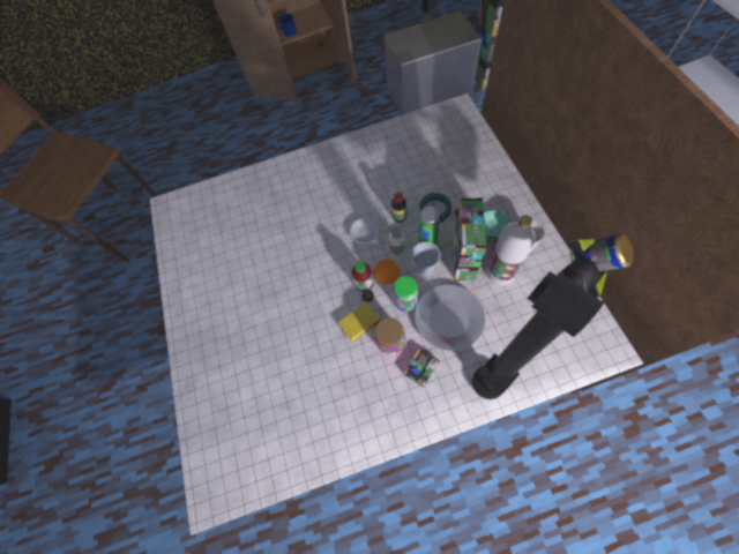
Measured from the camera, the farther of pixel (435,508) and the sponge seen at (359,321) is pixel (435,508).
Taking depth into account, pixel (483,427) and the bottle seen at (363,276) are 3.1 ft apart.
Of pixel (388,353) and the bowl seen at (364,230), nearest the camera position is pixel (388,353).
